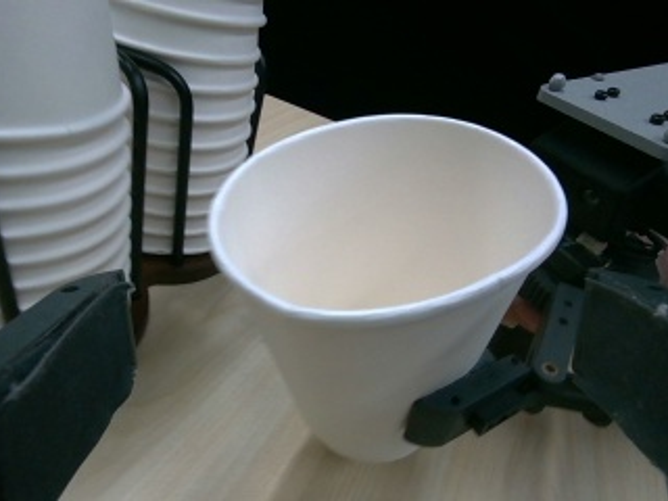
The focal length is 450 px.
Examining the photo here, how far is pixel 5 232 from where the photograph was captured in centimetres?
14.8

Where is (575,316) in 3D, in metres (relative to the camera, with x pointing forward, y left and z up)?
(0.163, -0.086, -0.023)

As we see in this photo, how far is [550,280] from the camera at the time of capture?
0.596 ft

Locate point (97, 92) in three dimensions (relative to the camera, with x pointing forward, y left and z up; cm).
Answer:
(15.3, 8.2, 5.4)

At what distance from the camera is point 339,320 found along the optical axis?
0.11 metres

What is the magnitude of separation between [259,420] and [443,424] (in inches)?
4.20

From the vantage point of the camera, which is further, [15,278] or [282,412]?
[282,412]

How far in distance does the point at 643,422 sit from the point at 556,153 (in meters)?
0.13

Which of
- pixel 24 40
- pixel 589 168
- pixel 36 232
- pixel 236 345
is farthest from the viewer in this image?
pixel 236 345

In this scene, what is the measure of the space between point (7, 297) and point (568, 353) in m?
0.20

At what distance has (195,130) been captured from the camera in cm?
22.6

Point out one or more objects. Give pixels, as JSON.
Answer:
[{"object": "cup", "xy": [385, 282]}]

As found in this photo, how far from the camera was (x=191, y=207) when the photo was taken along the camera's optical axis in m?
0.25

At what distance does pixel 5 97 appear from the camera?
0.424ft

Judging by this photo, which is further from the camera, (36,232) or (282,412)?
(282,412)

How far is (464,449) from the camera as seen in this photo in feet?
0.76

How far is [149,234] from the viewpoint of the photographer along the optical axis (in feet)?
0.84
